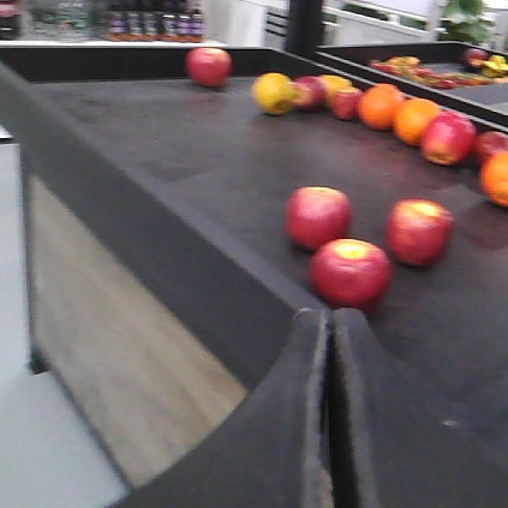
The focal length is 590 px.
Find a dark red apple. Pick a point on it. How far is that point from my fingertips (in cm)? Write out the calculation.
Where the fingertips would meet: pixel (331, 354), depth: about 12.0 cm
Dark red apple: pixel (448, 135), depth: about 106.2 cm
Forward = object depth - fingertip depth = 106.2 - 12.0 = 94.2 cm
Right of the fingertips: about 20.9 cm
Down from the fingertips: about -15.8 cm
Total distance = sqrt(forward^2 + right^2 + down^2) = sqrt(94.2^2 + 20.9^2 + (-15.8)^2) = 97.8 cm
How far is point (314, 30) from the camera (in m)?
1.578
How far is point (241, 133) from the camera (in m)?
1.117
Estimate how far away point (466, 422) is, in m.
0.400
